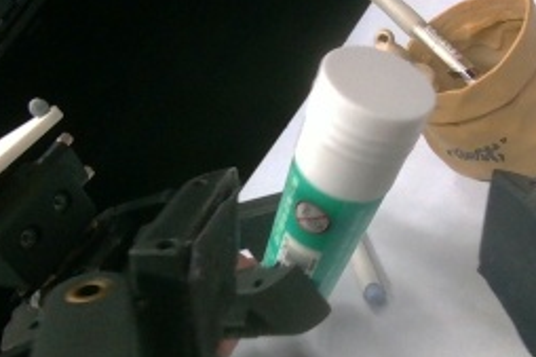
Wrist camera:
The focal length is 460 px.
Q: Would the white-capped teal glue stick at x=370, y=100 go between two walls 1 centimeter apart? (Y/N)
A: N
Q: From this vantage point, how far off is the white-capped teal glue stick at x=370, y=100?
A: approximately 9.0 centimeters
